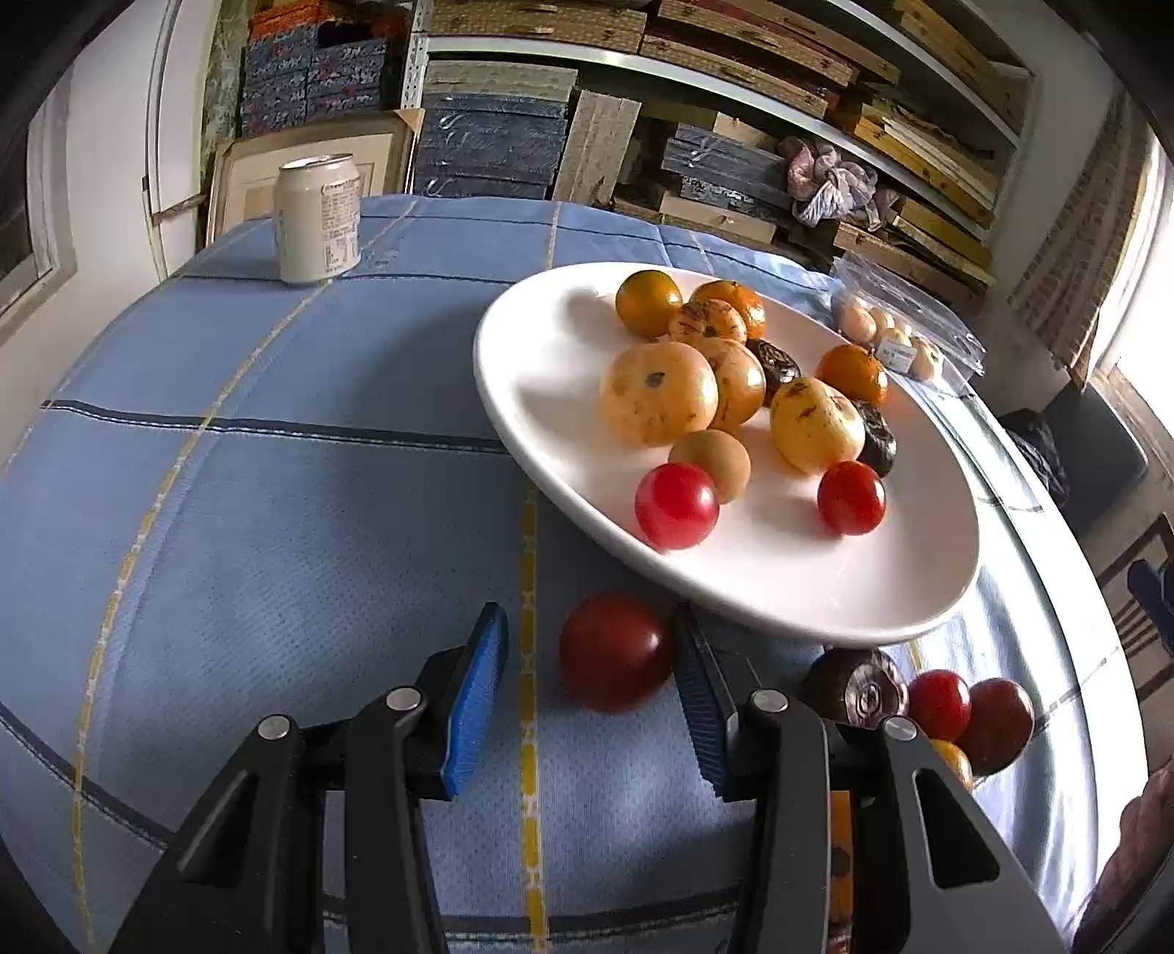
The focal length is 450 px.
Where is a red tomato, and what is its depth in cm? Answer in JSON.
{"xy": [614, 654], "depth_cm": 10.2}
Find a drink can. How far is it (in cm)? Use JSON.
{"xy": [317, 221], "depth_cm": 21.0}
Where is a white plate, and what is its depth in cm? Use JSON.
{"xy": [559, 354], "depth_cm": 20.8}
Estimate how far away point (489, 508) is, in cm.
15.5
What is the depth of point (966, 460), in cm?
27.6
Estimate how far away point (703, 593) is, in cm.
10.5
